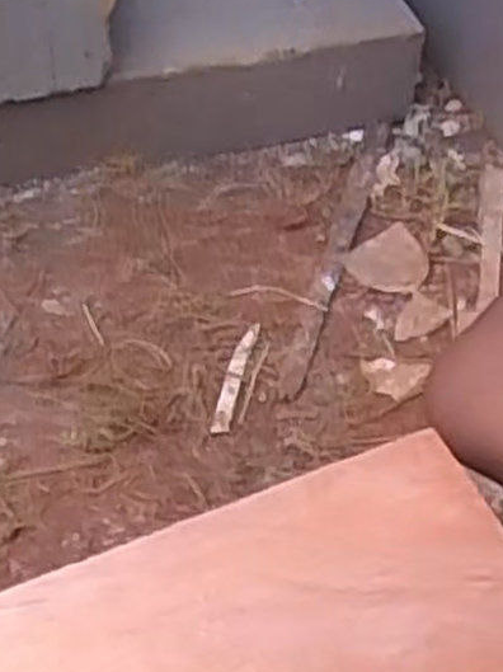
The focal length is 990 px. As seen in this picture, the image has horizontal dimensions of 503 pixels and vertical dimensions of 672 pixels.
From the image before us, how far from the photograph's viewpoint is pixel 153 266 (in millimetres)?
893

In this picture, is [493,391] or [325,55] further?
[325,55]

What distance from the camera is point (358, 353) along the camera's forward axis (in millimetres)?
840

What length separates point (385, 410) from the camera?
0.80 metres

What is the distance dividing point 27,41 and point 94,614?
0.58 m

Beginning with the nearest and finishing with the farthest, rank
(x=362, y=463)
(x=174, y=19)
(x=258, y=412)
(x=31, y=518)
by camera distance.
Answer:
(x=362, y=463) < (x=31, y=518) < (x=258, y=412) < (x=174, y=19)

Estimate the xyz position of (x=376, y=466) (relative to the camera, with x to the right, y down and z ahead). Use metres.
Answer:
(0.060, 0.064, 0.485)

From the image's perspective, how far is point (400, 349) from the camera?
33.15 inches

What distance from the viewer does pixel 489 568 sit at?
45.3cm

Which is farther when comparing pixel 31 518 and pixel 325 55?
pixel 325 55

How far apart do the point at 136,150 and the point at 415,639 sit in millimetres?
651

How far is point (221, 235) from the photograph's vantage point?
931 millimetres

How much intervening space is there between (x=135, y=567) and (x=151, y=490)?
287 mm

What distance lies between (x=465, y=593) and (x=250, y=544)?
0.319 feet

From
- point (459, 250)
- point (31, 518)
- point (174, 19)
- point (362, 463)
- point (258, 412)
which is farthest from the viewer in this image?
point (174, 19)

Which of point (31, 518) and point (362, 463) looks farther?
point (31, 518)

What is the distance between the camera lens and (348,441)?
78.4cm

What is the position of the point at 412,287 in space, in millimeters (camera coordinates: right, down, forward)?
(137, -39, 887)

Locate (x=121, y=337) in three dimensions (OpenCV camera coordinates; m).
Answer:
(-0.109, 0.001, 0.831)

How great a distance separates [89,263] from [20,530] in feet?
0.92

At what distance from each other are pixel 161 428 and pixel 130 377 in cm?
5.1

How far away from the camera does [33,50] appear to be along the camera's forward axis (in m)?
0.87

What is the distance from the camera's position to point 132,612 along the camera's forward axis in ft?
1.43
